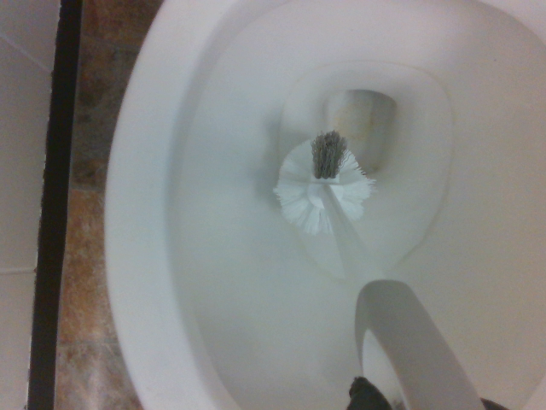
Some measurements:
Prompt: Is it the case that the point at x=506, y=166 lies farther from the camera than the drain located at x=365, y=124? (yes/no)
Response: No

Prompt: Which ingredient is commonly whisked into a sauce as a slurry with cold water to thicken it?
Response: Cornstarch

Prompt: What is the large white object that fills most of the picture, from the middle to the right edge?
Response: A toilet bowl

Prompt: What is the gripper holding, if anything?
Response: A toilet brush

Prompt: How much distance lies between the drain located at x=365, y=124 and the point at x=74, y=193, point to point?
Response: About 40.3 cm

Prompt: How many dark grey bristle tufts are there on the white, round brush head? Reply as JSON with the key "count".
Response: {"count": 1}

Prompt: does the point at x=171, y=137 sit closer to the lens than the point at x=74, y=193 does
(yes/no)
Response: Yes

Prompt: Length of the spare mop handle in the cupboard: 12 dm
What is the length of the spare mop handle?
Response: 12 dm

